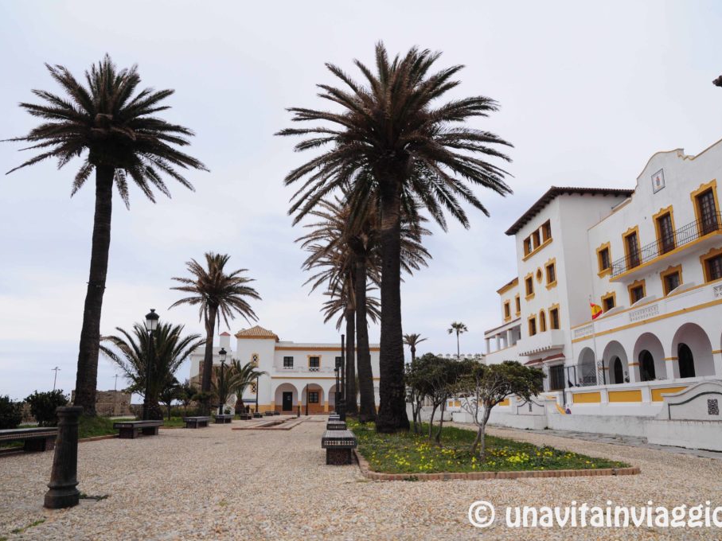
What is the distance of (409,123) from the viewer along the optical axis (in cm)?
1586

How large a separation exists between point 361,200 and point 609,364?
18.0 metres

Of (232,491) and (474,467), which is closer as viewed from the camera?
(232,491)

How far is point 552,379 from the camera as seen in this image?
31417 millimetres

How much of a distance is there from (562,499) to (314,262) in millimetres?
22475

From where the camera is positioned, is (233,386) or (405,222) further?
(233,386)

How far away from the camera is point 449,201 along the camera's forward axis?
17568 millimetres

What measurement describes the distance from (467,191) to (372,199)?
360cm

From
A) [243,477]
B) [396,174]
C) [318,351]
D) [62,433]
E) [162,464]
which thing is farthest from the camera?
[318,351]

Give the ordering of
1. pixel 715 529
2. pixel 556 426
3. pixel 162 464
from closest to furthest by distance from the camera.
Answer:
pixel 715 529, pixel 162 464, pixel 556 426

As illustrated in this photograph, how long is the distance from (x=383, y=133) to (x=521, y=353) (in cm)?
2297

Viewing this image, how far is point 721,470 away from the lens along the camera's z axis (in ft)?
27.9

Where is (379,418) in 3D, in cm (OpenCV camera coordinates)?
(54, 433, 1478)

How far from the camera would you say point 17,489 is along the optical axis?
6.96 meters

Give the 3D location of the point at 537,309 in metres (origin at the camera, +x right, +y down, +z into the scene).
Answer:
(11.85, 2.63, 33.53)

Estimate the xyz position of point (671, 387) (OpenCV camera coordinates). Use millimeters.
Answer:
(10159, 3809, 16316)

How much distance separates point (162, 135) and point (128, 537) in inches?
683

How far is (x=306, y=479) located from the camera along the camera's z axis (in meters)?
7.75

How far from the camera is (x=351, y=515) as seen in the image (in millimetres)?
5393

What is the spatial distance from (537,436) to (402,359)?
6.30 m

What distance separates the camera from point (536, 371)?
10.3 meters

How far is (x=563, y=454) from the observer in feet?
32.0

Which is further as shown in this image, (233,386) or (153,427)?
(233,386)
